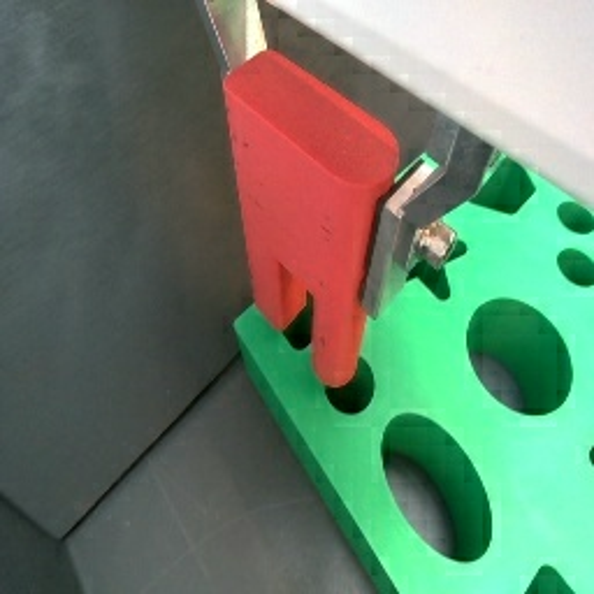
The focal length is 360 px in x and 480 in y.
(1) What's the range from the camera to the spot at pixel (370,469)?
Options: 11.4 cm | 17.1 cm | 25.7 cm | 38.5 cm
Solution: 17.1 cm
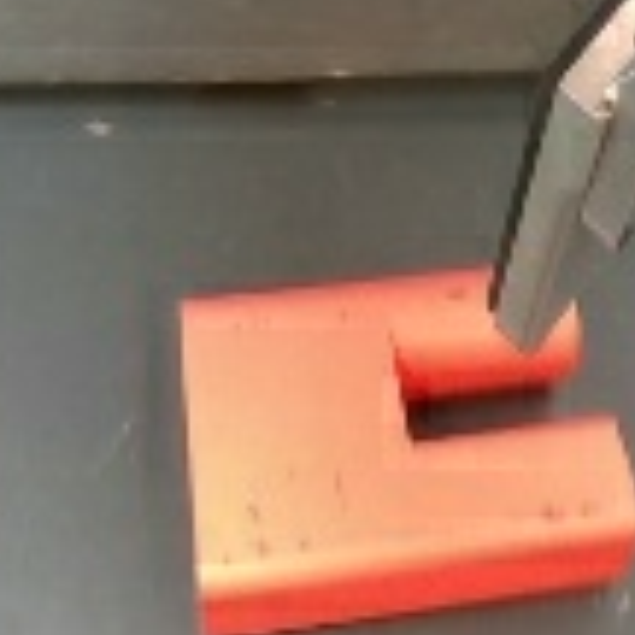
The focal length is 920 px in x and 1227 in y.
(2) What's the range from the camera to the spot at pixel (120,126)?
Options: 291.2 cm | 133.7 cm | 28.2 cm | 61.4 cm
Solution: 28.2 cm
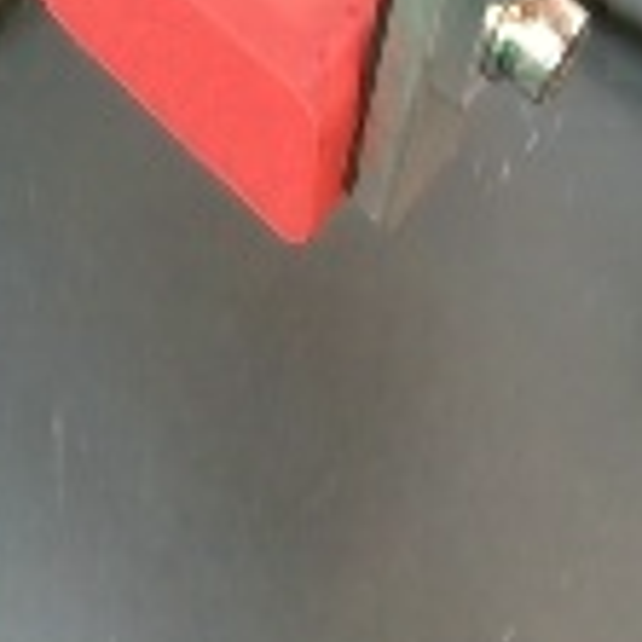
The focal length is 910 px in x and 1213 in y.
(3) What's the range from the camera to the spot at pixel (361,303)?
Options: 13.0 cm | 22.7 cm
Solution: 22.7 cm
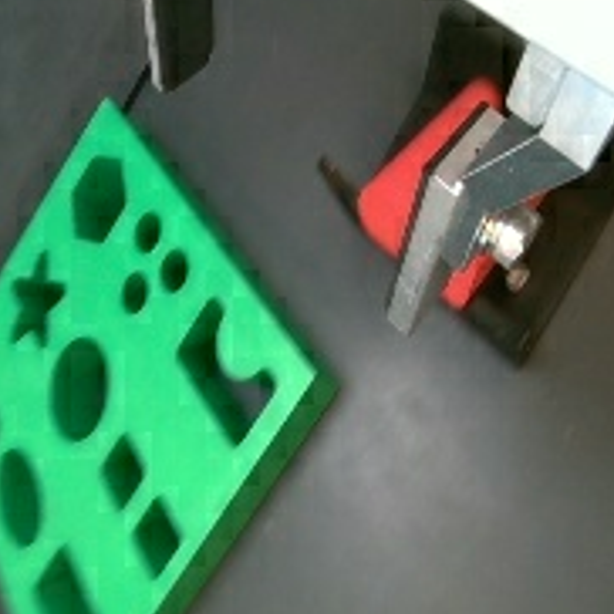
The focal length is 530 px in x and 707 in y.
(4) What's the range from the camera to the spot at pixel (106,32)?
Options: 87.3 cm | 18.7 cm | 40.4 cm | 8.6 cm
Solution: 40.4 cm
